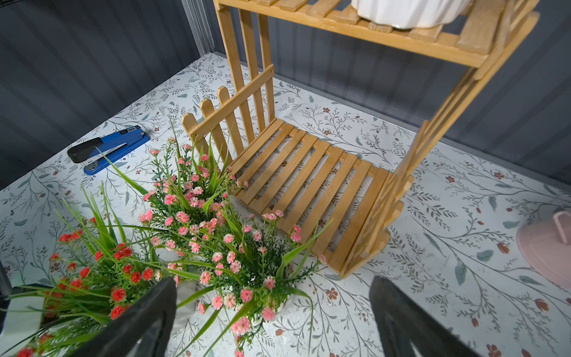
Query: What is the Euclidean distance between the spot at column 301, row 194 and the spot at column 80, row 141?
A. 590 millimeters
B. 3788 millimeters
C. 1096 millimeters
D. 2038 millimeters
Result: A
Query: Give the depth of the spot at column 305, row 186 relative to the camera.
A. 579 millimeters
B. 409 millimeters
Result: B
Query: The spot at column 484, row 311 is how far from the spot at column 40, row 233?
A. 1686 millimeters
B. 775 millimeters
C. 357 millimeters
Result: B
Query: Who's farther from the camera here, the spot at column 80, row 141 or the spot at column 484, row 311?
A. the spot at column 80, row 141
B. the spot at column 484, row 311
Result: A
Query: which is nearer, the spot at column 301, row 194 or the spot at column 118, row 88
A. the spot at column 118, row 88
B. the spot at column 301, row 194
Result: B
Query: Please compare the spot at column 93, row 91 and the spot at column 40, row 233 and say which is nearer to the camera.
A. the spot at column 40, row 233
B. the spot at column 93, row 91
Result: A
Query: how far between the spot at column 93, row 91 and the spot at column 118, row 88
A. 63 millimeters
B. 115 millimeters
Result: A
